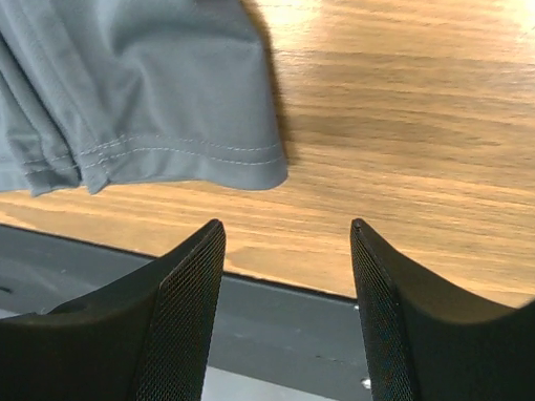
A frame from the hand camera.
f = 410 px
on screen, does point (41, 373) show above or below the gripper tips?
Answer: Point (41, 373) appears below the gripper tips in the picture.
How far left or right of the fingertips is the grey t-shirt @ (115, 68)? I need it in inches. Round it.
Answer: Something like 3 in to the left.
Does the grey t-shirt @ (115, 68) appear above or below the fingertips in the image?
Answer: In the image, the grey t-shirt @ (115, 68) is above the fingertips.
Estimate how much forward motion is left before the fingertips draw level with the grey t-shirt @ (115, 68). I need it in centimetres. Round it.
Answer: Approx. 6 cm.
